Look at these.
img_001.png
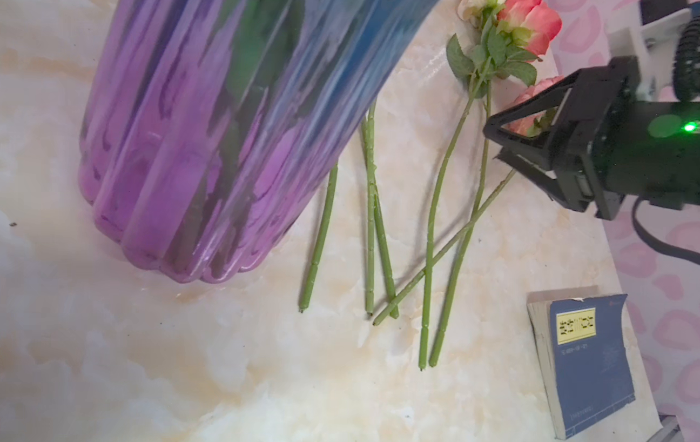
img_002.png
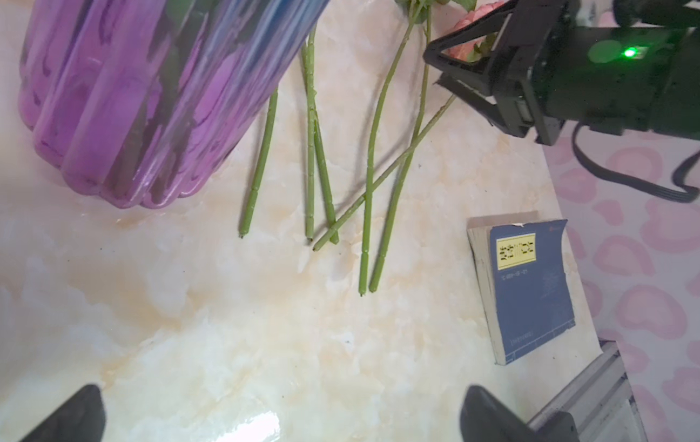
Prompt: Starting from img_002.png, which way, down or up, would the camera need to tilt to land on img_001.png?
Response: up

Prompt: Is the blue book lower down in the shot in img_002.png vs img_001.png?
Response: no

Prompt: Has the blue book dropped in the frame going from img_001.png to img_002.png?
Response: no

